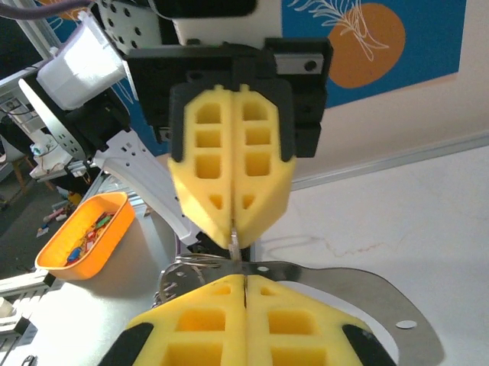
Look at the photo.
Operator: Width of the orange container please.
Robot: 0.245 meters.
